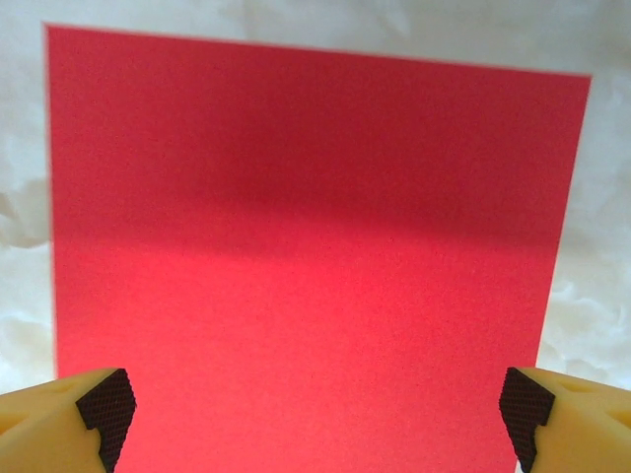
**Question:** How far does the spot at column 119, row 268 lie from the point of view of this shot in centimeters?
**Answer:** 14.6

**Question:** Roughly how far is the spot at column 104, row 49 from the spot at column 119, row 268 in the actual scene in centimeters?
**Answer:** 7.8

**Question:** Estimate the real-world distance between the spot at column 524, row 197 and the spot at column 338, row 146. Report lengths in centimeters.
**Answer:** 7.1

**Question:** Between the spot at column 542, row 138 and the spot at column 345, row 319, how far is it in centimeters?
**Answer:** 9.8

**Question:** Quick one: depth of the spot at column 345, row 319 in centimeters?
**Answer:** 15.0

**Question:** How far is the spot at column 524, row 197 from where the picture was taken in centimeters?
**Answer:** 14.2

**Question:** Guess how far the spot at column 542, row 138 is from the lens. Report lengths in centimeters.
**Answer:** 13.8

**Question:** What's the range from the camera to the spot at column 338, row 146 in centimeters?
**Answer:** 13.8

